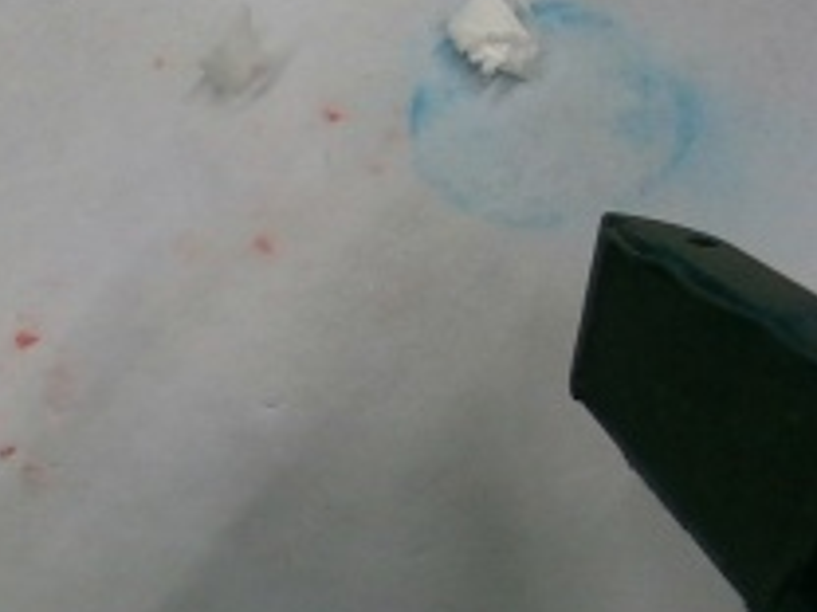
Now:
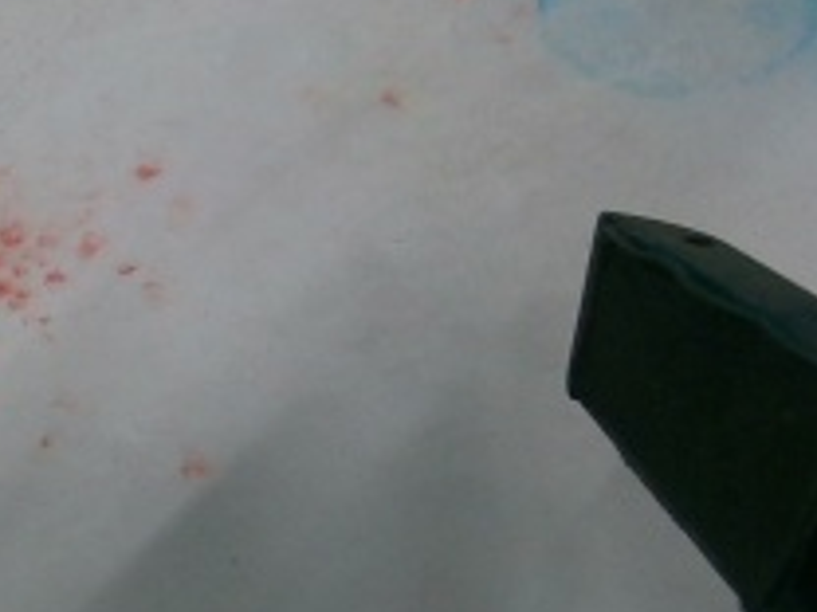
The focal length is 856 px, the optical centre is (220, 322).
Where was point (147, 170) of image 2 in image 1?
[26, 337]
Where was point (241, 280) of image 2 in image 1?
[117, 459]
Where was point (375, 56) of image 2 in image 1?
[248, 195]
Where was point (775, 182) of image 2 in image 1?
hidden
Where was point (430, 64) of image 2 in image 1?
[302, 202]
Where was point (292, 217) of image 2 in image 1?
[167, 385]
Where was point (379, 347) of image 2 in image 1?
[252, 530]
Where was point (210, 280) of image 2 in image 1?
[87, 460]
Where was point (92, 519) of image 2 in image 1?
out of view
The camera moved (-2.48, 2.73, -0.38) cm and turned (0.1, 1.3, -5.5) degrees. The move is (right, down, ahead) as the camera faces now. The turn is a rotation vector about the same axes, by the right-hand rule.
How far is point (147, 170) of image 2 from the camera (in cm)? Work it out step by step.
In image 1: (26, 337)
Lens distortion: small
With the camera's turn undone = (26, 337) rotated by (-0.1, -1.3, 5.5) degrees = (5, 319)
Shift in y = 319 − 170 = 149 px
Pixels from centre = 319 − 322 = -3 px
Depth = (focal length × move down − pixels from centre × move ahead) / shift = (856 × 2.73 − (-3) × (-0.38)) / 149 = (2336.88 − 1.14) / 149 = 2335.74 / 149 = 15.7 cm
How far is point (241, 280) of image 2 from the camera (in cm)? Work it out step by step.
In image 1: (117, 459)
Lens distortion: small
With the camera's turn undone = (117, 459) rotated by (-0.1, -1.3, 5.5) degrees = (84, 449)
Shift in y = 449 − 280 = 169 px
Pixels from centre = 449 − 322 = 127 px
Depth = (focal length × move down − pixels from centre × move ahead) / shift = (856 × 2.73 − 127 × (-0.38)) / 169 = (2336.88 − (-48.26)) / 169 = 2385.14 / 169 = 14.1 cm
